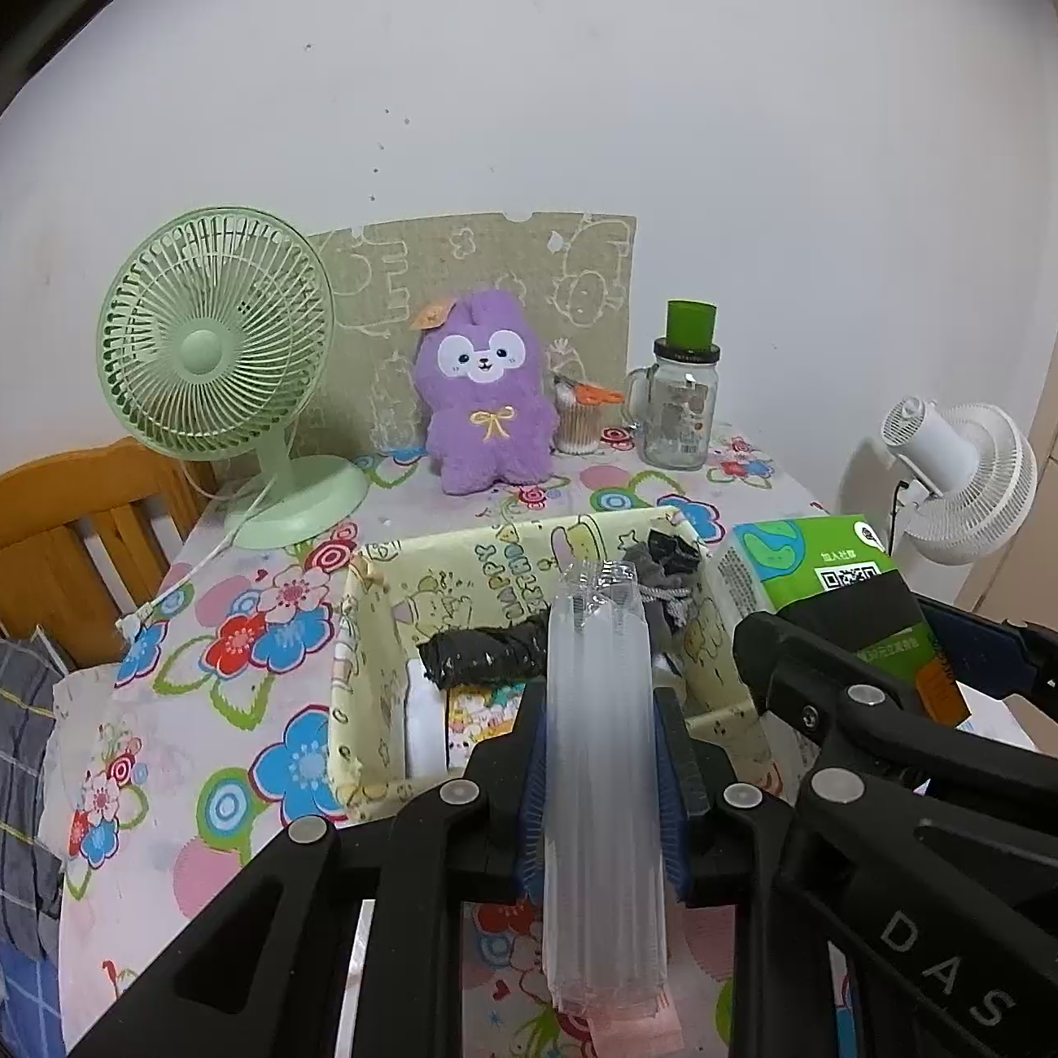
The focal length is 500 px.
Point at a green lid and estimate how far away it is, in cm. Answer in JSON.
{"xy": [690, 325], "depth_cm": 46.3}
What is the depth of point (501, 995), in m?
0.163
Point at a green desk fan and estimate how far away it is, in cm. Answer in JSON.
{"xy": [207, 351], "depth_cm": 25.8}
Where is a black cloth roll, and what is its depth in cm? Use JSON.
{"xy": [483, 656], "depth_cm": 24.4}
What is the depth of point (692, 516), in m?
0.479
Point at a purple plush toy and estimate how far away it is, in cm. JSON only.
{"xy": [487, 400], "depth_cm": 46.5}
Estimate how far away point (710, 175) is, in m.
0.464
